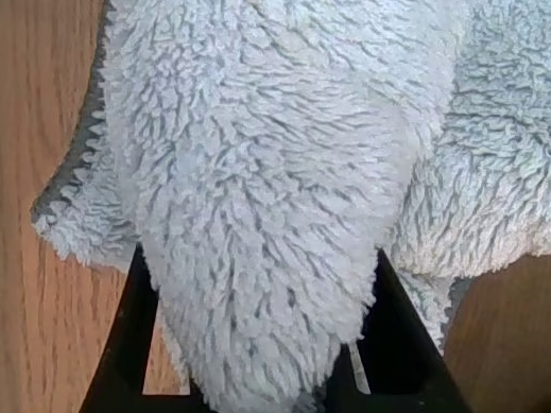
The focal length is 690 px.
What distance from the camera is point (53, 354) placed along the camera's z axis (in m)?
0.523

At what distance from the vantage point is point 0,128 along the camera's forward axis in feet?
1.479

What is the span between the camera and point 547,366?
0.577m

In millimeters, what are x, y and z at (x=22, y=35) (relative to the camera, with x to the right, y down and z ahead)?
(-163, -110, 430)

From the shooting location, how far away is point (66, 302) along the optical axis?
50.7 cm

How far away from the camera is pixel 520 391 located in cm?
58.4

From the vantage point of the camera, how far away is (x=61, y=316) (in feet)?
1.679

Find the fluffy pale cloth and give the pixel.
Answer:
[358, 59]

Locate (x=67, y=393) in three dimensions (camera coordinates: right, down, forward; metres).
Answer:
(-0.168, 0.150, 0.538)

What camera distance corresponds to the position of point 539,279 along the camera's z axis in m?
0.545

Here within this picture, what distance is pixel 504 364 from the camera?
57.2 cm
